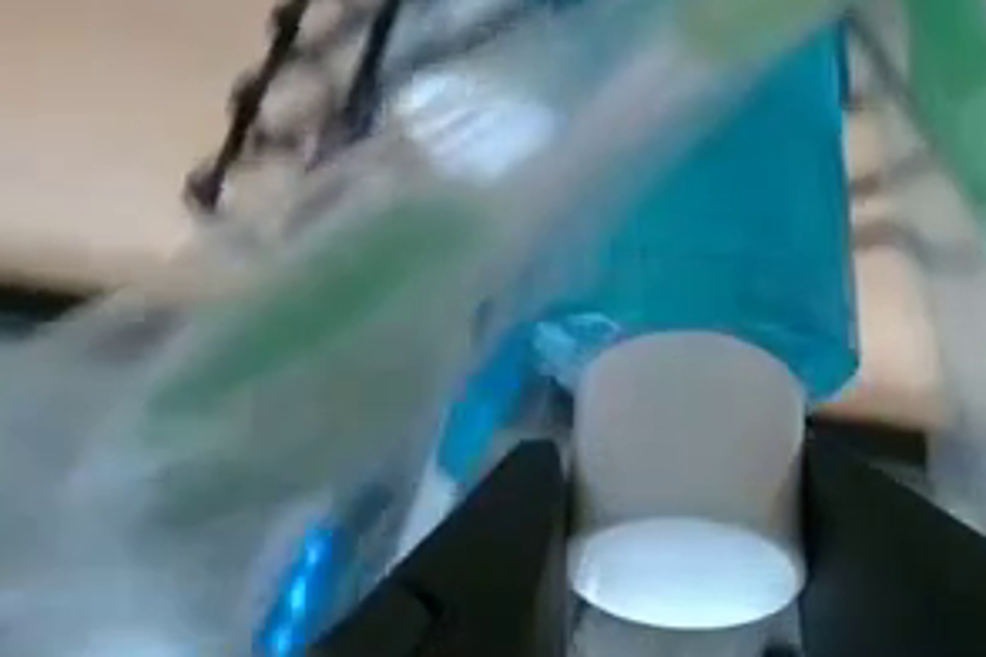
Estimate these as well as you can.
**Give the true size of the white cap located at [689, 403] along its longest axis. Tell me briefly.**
Estimated 26 millimeters.

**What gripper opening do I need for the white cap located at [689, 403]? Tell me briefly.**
Roughly 19 millimeters.

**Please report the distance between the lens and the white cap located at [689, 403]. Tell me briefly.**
Around 95 millimeters.

